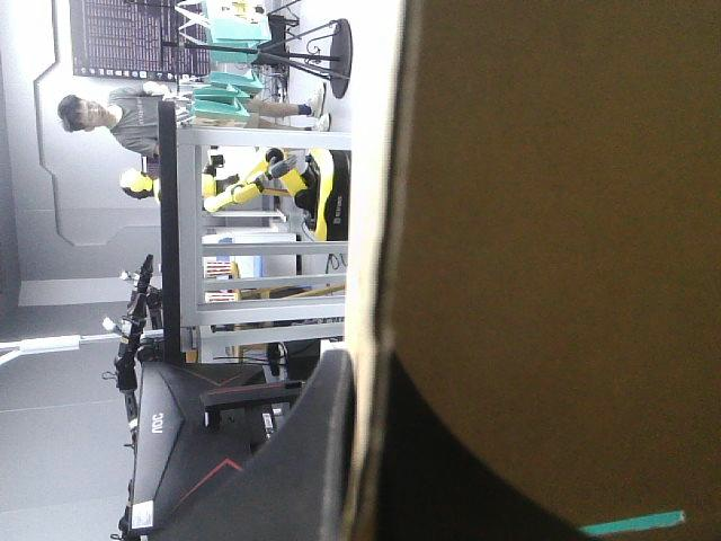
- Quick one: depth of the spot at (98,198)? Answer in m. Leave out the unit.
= 4.53
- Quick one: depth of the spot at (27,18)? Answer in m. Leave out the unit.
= 4.18
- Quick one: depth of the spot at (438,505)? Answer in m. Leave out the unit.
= 0.06
